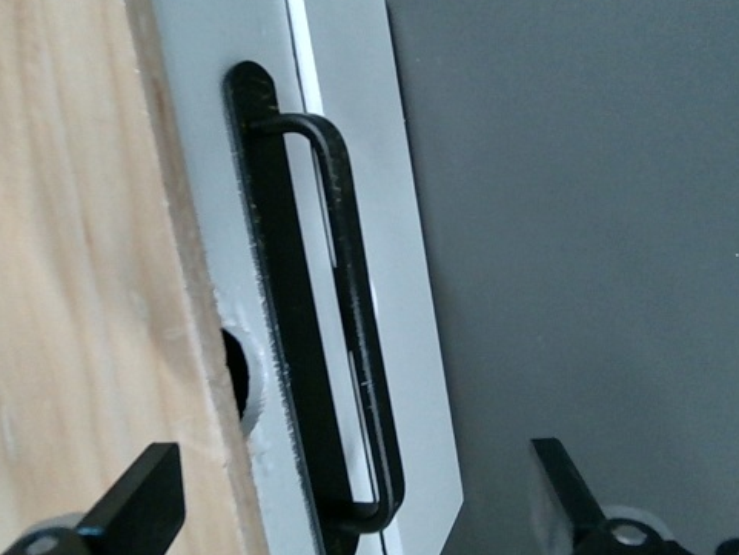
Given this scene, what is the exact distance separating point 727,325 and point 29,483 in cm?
34.1

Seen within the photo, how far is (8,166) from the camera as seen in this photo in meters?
0.200

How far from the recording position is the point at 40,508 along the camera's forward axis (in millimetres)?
240

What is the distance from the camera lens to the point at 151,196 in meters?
0.179

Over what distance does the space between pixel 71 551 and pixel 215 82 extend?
147 millimetres

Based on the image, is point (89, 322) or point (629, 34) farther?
point (629, 34)

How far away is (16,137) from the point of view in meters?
0.195

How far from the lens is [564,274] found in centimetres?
34.4

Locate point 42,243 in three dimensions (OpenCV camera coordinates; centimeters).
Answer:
(-10.9, -1.1, 20.2)

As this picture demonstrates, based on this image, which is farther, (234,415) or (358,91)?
(358,91)

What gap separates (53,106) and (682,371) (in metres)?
0.330

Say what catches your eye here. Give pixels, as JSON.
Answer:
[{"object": "black wire handle", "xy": [343, 326]}]

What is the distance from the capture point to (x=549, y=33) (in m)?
0.315

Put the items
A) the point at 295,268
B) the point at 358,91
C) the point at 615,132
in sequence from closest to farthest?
1. the point at 295,268
2. the point at 358,91
3. the point at 615,132

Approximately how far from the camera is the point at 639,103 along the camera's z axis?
0.307m

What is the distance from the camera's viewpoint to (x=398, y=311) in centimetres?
32.0

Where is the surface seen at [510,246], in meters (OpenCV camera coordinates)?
(0.085, -0.018, 0.353)

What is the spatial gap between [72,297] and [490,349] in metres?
0.248
